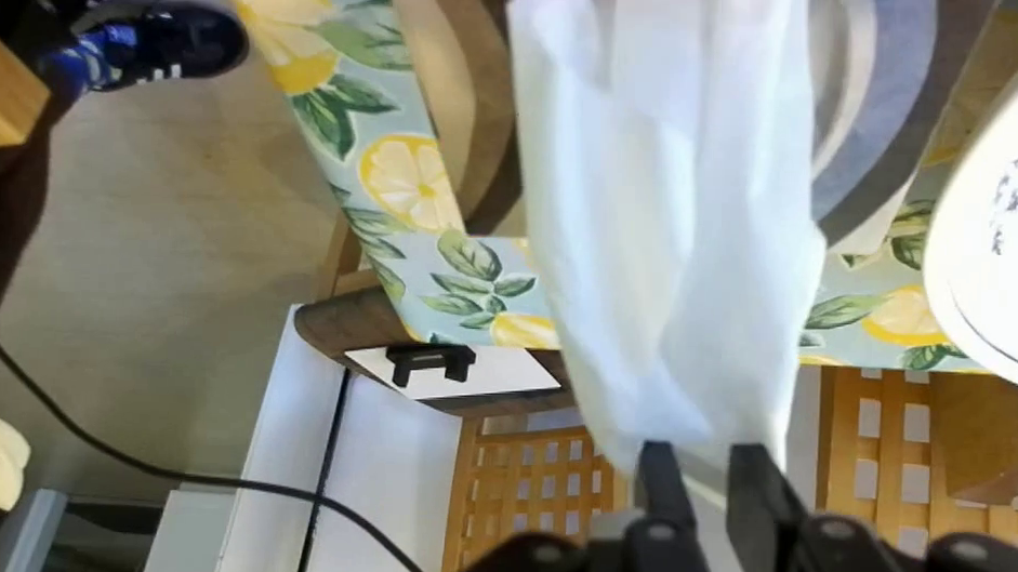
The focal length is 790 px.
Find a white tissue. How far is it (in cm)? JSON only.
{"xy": [659, 78], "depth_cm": 14.3}
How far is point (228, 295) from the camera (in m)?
2.169
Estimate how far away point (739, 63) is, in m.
0.141
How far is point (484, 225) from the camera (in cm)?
21.5
